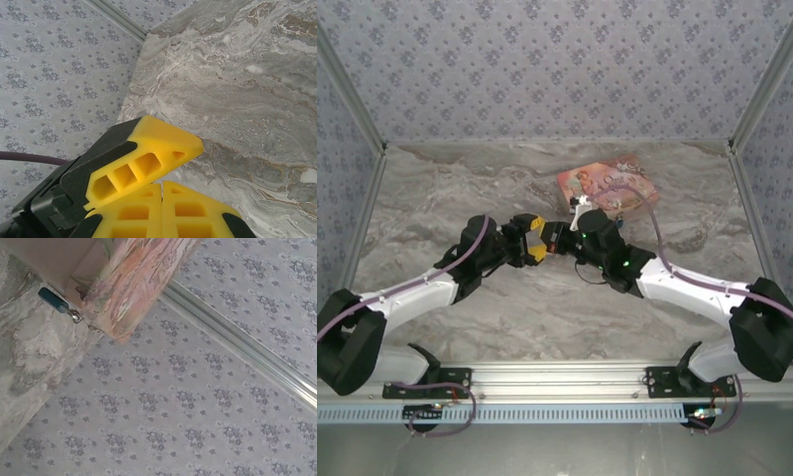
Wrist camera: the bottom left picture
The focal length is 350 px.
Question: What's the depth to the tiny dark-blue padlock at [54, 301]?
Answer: Around 30.9 cm.

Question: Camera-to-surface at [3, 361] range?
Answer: Around 37.1 cm.

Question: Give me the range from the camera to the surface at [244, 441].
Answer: Around 79.5 cm.

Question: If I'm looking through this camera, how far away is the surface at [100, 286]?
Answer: Around 21.0 cm.

